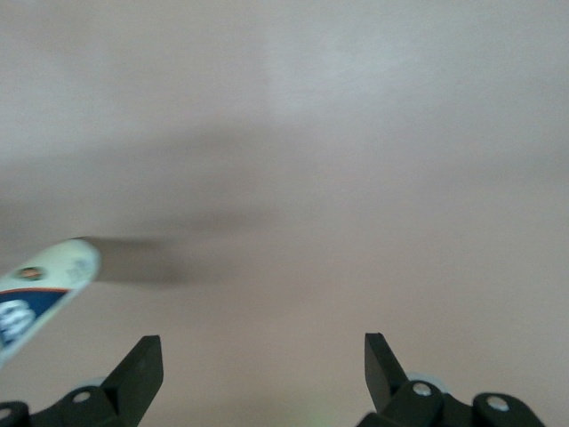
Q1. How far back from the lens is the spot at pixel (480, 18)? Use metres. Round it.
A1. 0.43 m, roughly.

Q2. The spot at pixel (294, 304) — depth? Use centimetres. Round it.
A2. Somewhere near 56 cm.

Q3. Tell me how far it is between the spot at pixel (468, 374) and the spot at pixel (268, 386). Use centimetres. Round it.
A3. roughly 36 cm

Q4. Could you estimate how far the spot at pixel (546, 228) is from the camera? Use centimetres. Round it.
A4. About 53 cm.

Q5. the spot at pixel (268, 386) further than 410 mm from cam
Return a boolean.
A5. True

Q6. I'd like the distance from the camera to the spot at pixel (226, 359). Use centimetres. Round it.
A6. 59 cm, roughly.

